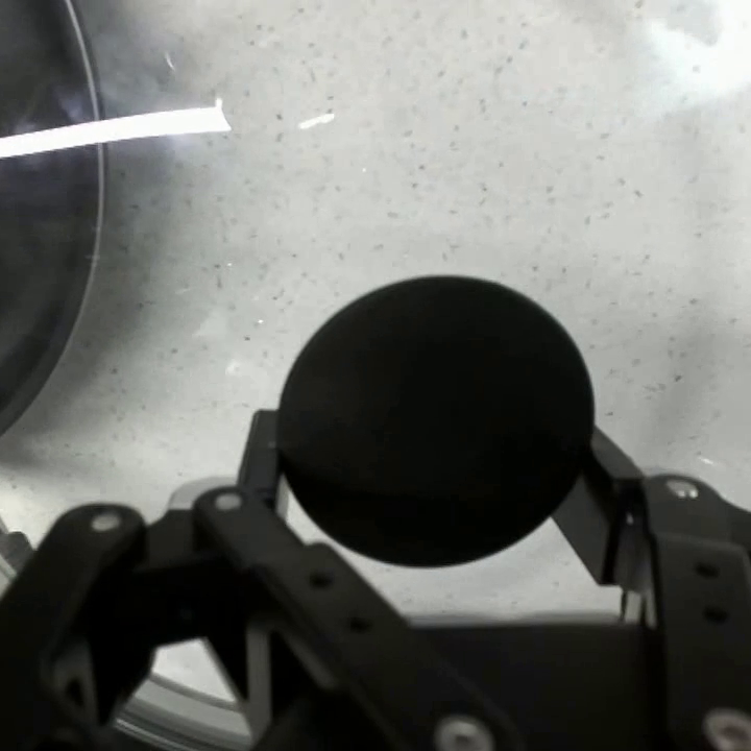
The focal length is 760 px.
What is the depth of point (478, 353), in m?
0.140
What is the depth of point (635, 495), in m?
0.125
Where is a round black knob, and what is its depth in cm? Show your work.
Location: (436, 418)
Edge pixels: (279, 421), (592, 421)
Span in pixels = 592 - 279 = 313 px
Real span ~ 5.8 cm
Depth = focal length * real span / span in pixels = 760 * 5.8 / 313 = 14.1 cm
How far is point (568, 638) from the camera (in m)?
0.090
